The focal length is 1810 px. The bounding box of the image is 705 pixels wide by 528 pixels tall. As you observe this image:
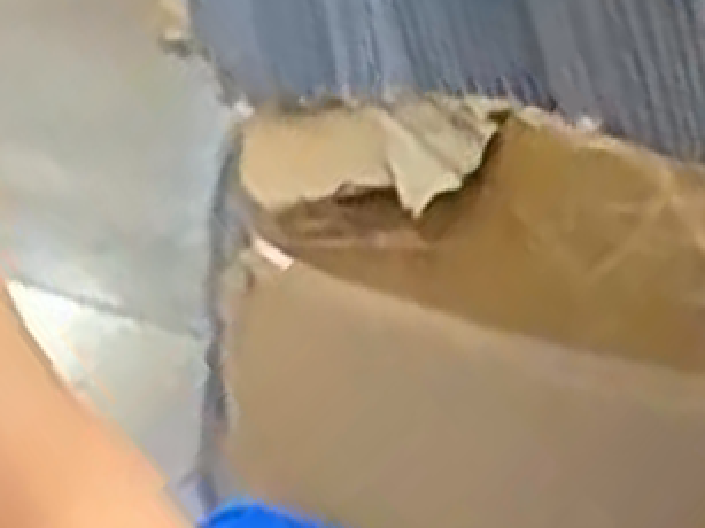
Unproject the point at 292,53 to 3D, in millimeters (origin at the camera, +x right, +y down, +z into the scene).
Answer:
(-34, -119, 1031)

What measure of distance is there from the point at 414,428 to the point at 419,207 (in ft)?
0.765

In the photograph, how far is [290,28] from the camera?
1028 millimetres

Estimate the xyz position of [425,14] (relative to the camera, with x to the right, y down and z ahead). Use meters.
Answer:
(0.041, -0.138, 1.002)

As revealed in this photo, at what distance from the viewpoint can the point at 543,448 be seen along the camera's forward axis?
3.644 feet

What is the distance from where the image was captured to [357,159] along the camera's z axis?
1020 mm

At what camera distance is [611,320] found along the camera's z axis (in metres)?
1.004

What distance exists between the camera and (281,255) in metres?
1.109

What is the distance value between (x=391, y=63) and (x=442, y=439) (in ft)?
0.909

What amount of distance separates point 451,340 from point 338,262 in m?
0.081

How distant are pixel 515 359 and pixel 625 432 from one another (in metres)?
0.077

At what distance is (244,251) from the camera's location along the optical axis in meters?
1.126

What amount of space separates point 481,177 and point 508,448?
0.644 feet

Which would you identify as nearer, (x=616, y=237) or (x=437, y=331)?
(x=616, y=237)

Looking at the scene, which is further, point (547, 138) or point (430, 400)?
point (430, 400)

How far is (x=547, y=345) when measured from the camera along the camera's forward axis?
1037mm

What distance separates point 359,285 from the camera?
1.084 metres

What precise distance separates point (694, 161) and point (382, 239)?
0.663 ft

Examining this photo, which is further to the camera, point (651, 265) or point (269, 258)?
point (269, 258)

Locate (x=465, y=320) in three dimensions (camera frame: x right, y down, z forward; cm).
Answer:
(6.6, 3.3, 105.6)

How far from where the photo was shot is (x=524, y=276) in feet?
3.381
